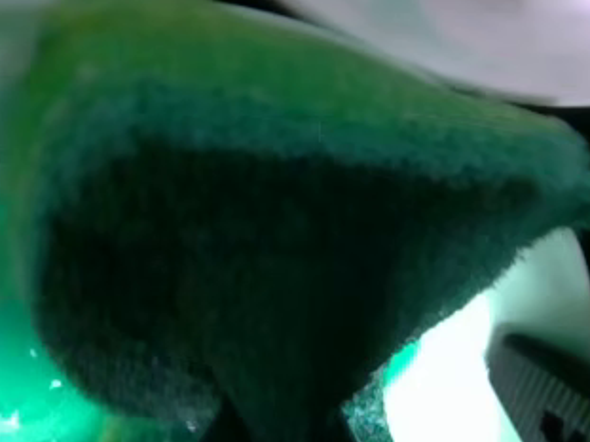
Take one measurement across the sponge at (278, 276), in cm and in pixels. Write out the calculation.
Actual size ≈ 5.4 cm
Opposite edges: (232, 401), (363, 49)
Apparent size = √((363 - 232)² + (401 - 49)²) = 376 px
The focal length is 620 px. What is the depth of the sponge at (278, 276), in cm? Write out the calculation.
Depth = focal length × actual size / apparent size = 620 × 5.4 / 376 = 8.9 cm
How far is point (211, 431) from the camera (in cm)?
7.9
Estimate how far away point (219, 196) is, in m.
0.090
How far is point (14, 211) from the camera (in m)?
0.084
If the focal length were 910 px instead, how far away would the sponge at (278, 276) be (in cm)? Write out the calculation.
Depth = focal length × actual size / apparent size = 910 × 5.4 / 376 = 13.1 cm
